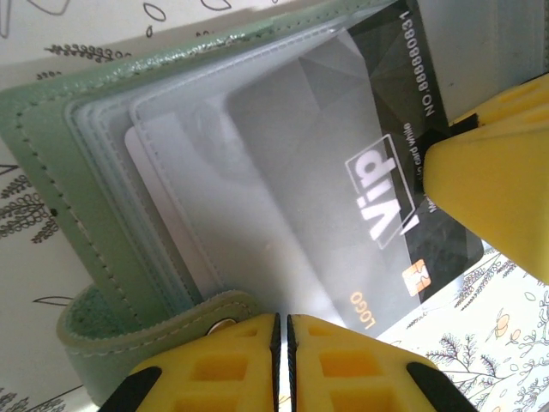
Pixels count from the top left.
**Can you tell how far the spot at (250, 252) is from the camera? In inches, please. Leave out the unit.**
3.3

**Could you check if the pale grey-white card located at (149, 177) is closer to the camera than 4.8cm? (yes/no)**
No

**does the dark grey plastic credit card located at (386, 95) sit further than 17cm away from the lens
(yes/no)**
No

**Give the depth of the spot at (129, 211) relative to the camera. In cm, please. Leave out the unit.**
7.0

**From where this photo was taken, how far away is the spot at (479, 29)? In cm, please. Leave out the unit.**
10.2

